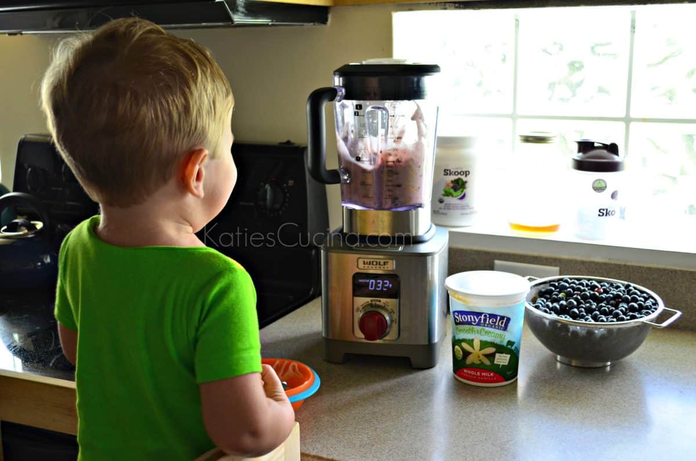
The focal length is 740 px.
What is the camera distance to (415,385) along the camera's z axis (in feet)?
3.68

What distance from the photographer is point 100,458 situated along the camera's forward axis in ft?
2.70

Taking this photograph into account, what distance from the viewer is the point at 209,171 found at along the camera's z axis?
78cm

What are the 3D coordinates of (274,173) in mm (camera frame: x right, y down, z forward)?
(-155, -120, 1554)

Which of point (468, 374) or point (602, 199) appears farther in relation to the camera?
point (602, 199)

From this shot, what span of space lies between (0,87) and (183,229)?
4.80ft

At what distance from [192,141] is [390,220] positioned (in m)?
0.50

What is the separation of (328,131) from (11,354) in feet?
2.42

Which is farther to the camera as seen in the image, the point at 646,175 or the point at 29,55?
the point at 29,55

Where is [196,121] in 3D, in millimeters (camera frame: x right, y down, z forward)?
(-151, -109, 741)

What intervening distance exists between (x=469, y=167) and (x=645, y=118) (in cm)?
36

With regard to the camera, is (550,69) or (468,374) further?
(550,69)

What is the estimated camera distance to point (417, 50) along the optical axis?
154 centimetres

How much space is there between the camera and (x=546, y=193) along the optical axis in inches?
57.8

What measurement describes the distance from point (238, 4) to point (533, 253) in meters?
0.72

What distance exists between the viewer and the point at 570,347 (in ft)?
3.70

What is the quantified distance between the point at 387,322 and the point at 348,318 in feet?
0.22

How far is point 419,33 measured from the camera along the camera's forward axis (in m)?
1.53

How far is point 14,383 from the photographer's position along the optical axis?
116 cm

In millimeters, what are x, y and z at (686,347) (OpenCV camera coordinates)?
(567, 196, 1244)

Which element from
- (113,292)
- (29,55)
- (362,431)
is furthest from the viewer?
(29,55)

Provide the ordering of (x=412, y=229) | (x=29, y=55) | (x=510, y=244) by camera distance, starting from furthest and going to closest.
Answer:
(x=29, y=55), (x=510, y=244), (x=412, y=229)

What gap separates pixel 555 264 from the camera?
1.41 meters
